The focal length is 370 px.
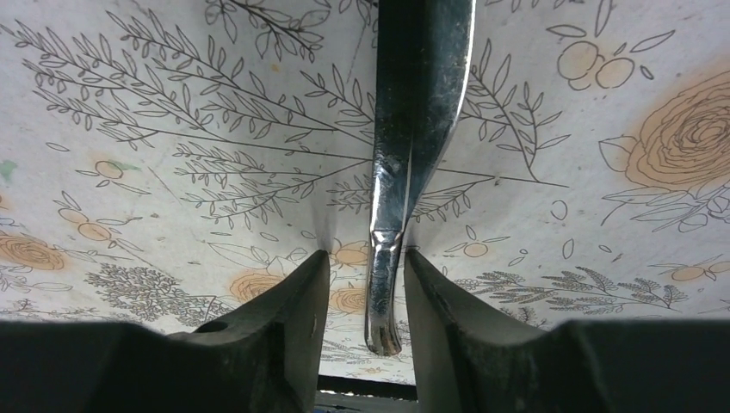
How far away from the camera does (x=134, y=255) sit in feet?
0.52

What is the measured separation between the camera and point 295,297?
9.3 cm

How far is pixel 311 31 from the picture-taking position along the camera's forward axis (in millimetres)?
85

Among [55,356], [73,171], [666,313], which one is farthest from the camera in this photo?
[666,313]

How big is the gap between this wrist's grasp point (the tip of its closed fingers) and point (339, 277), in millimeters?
22

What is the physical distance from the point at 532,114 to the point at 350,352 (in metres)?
0.18

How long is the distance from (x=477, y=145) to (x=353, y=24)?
4.8 centimetres

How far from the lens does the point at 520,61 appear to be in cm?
8.8

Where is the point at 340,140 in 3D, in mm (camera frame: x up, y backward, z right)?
(20, -108, -8)

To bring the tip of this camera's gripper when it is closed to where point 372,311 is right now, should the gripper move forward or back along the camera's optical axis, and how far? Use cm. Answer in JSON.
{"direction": "forward", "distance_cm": 2.4}

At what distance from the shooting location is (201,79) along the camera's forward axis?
0.10m

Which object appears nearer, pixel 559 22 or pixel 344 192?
pixel 559 22

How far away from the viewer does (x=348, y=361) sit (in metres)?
0.24

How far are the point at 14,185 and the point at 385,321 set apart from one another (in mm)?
155

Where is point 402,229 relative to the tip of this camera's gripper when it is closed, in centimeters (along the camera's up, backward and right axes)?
(1.2, 1.7, 1.3)

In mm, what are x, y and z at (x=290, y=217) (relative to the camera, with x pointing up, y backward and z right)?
(-2, -134, -28)

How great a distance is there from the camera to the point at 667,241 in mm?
135

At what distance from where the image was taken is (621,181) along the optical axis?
4.51 inches

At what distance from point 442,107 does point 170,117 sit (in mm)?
75

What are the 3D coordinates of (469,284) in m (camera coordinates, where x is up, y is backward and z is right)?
(-0.032, -0.163, 0.044)

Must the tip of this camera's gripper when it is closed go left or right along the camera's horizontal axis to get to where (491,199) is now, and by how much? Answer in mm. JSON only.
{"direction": "right", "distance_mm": 41}

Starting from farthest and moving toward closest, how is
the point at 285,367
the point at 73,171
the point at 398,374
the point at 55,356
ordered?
the point at 398,374 > the point at 73,171 > the point at 285,367 > the point at 55,356

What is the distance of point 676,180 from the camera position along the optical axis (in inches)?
4.44

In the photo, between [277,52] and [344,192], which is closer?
[277,52]

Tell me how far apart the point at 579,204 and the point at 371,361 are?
0.553 feet

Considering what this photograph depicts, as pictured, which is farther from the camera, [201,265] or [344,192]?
[201,265]
